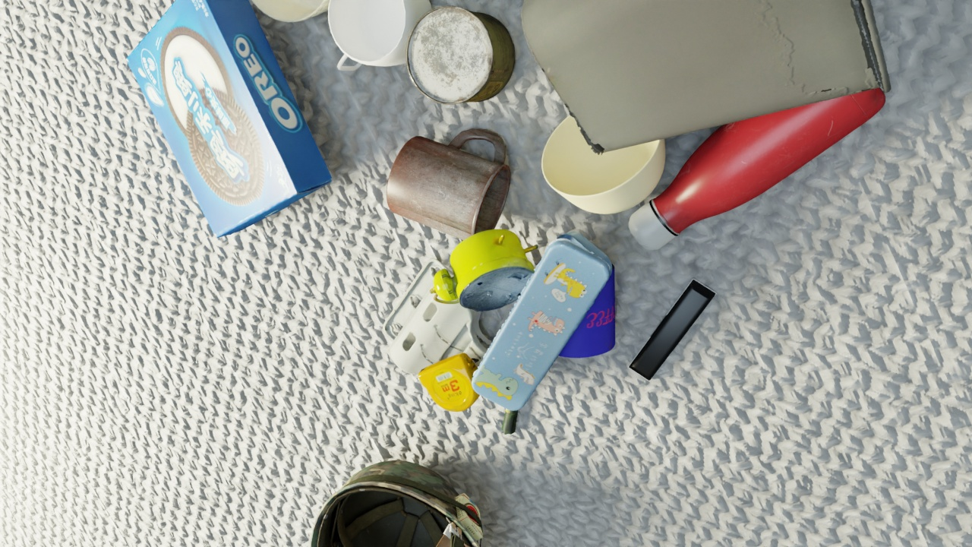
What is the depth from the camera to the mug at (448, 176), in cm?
73.5
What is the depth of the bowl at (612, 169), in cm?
67.1
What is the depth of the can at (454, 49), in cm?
69.5
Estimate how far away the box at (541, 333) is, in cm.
68.4
